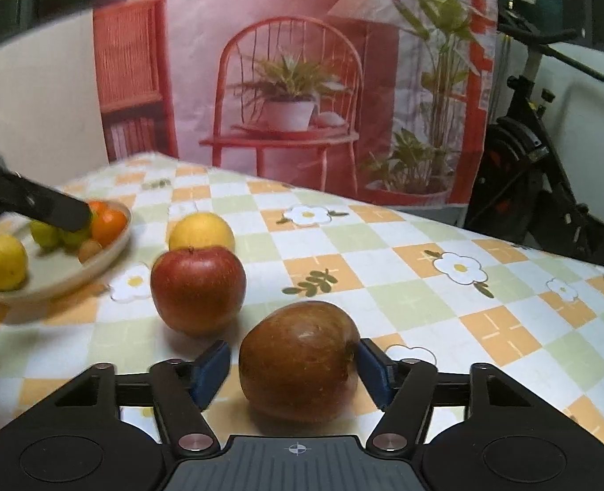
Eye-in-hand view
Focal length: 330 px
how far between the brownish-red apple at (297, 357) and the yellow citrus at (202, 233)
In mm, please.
147 millimeters.
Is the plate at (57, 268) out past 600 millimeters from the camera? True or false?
False.
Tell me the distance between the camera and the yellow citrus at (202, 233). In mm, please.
239 millimeters.
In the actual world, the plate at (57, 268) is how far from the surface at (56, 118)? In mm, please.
1062 millimeters.
